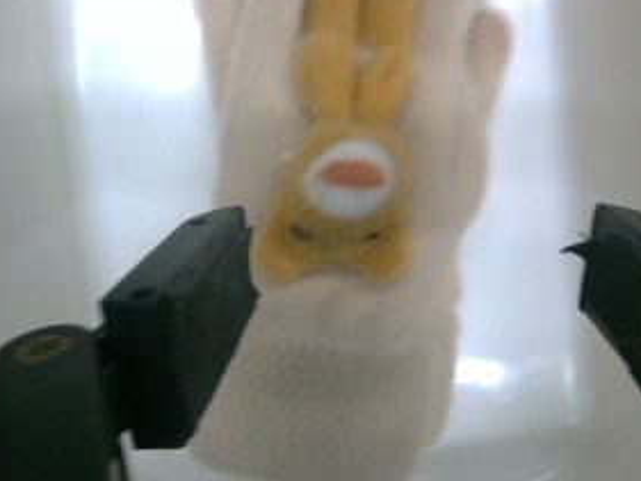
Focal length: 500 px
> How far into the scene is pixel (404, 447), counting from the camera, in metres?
0.147
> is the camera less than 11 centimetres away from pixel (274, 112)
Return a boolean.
False
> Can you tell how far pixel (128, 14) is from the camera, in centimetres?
17.9
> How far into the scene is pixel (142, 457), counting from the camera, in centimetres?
18.3
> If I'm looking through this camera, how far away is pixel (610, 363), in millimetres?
195
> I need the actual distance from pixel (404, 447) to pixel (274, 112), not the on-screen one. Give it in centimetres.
10.7
